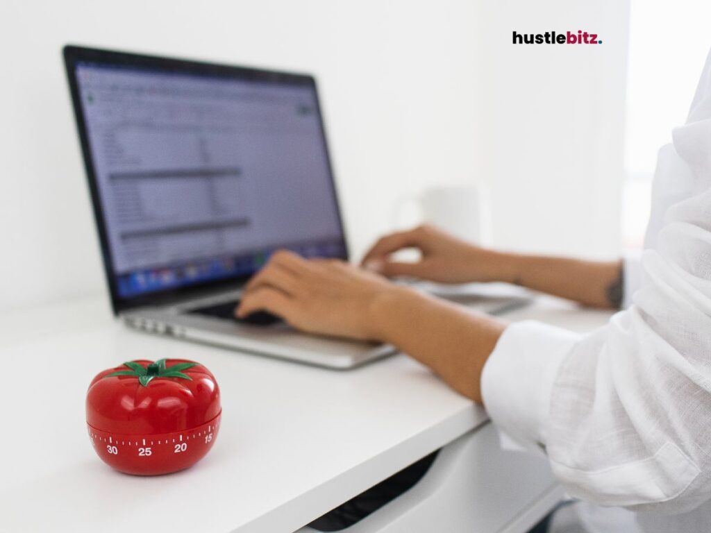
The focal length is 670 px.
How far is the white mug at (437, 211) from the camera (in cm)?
113.4
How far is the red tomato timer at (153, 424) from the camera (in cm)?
38.8
